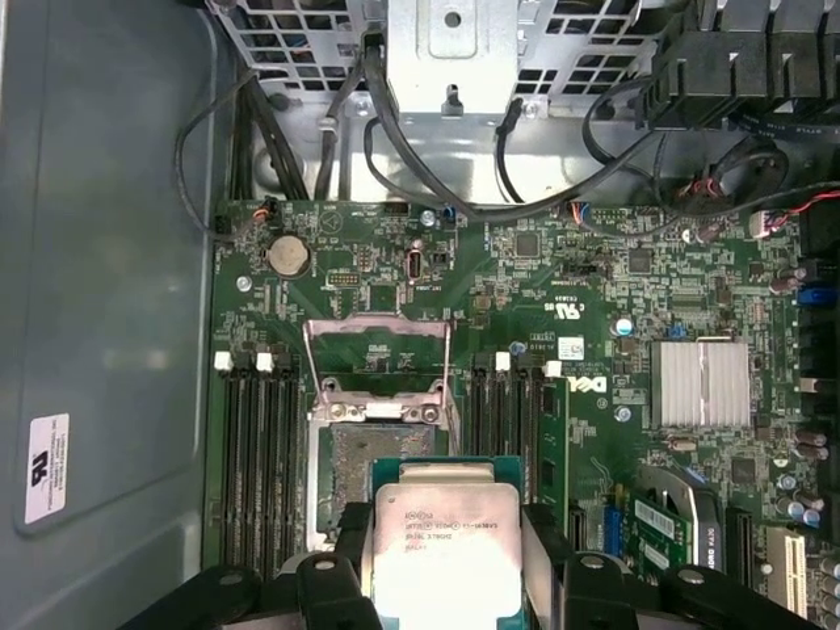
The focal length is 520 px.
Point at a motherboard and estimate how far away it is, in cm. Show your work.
Position in the image: (369, 294)
Edges: (209, 387), (799, 418)
Size in the image = sqrt((799 - 209)**2 + (418 - 387)**2) = 591 px
Real size ~ 29.9 cm
Distance = focal length * real size / size in the image = 520 * 29.9 / 591 = 26.3 cm
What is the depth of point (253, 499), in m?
0.26
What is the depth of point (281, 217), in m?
0.27
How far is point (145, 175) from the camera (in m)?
0.20
